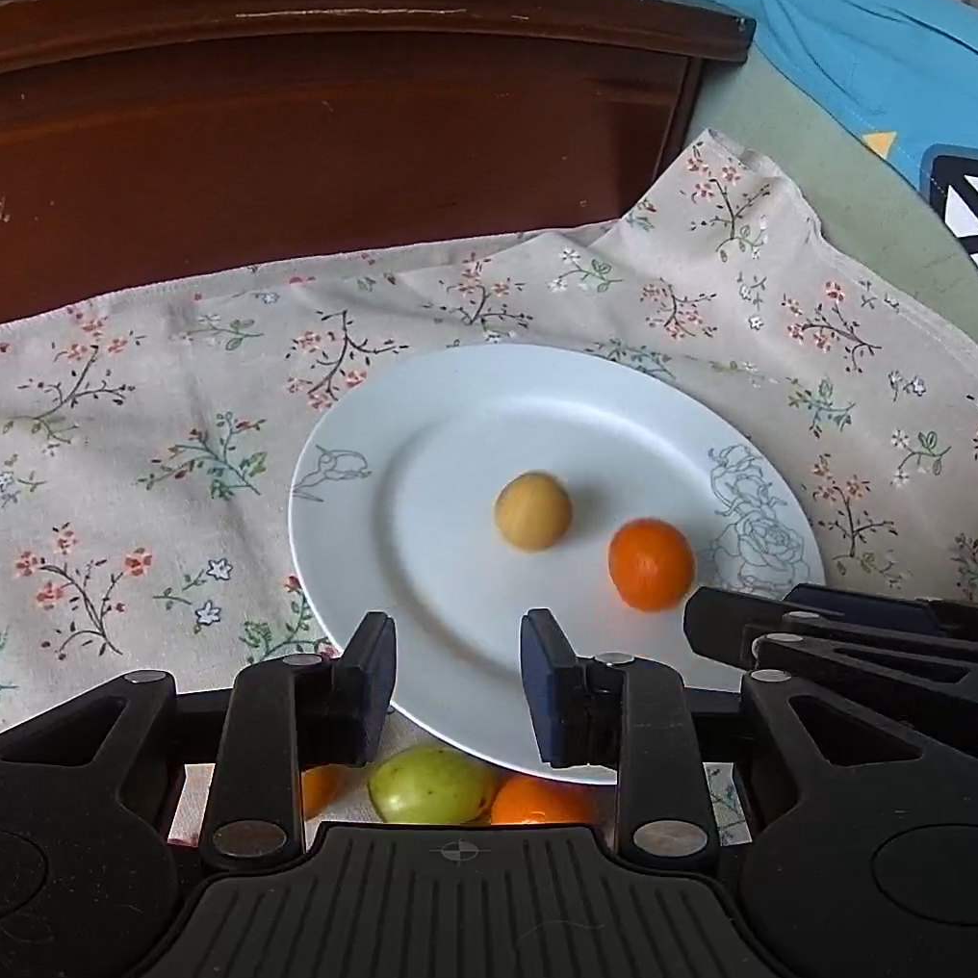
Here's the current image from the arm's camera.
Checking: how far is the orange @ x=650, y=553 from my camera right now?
24.1cm
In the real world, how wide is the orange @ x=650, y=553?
3.1cm
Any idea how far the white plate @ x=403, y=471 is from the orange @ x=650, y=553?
9.7cm
